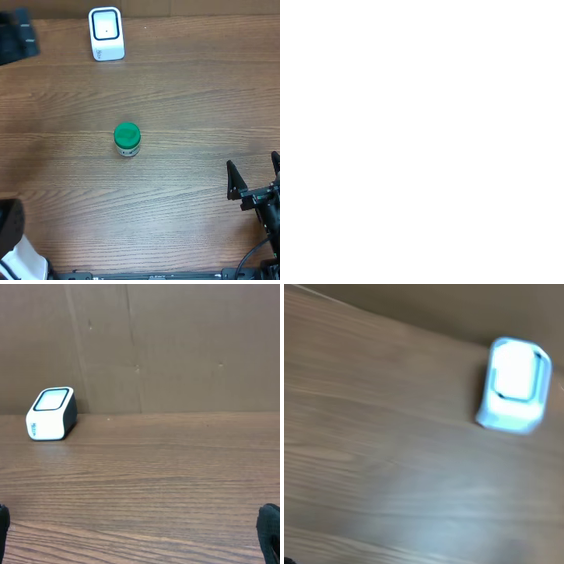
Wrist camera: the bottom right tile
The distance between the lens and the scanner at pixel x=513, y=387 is 51.1 cm.
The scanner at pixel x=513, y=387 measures 10.5 cm across.
